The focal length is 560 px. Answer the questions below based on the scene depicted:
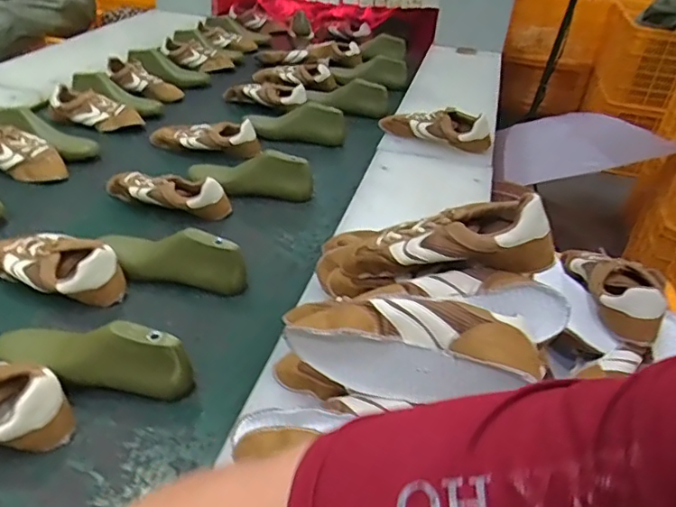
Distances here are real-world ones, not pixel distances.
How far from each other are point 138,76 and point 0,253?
83.1 cm

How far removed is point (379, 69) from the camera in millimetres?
1684

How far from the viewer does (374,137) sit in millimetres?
1316

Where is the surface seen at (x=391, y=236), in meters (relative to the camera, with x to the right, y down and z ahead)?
(0.060, -0.019, 0.642)

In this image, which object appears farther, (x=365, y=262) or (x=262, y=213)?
(x=262, y=213)

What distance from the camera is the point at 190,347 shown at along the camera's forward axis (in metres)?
0.759

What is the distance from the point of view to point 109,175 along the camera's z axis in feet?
3.627

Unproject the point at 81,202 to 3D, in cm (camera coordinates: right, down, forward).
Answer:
(-49.7, -9.9, 107.8)

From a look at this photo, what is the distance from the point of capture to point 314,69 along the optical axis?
1676 millimetres

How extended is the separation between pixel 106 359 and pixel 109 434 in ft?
0.275

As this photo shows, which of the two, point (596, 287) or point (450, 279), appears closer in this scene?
point (450, 279)

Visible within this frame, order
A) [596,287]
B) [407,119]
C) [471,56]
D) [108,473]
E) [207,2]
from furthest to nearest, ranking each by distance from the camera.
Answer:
[207,2], [471,56], [407,119], [596,287], [108,473]

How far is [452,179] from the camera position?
1190 mm

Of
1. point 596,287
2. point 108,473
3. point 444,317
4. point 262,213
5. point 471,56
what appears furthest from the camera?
point 471,56

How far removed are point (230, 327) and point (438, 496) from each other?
0.629 metres

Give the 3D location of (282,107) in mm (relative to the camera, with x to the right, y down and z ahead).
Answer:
(-148, -384, 1481)

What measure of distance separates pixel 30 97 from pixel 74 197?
1.464ft

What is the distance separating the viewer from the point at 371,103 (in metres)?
1.495

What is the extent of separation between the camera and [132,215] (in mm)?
1031

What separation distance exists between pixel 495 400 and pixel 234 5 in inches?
91.17

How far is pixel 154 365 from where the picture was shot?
2.128 ft

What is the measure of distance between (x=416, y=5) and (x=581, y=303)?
1608 mm

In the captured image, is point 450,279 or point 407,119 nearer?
point 450,279
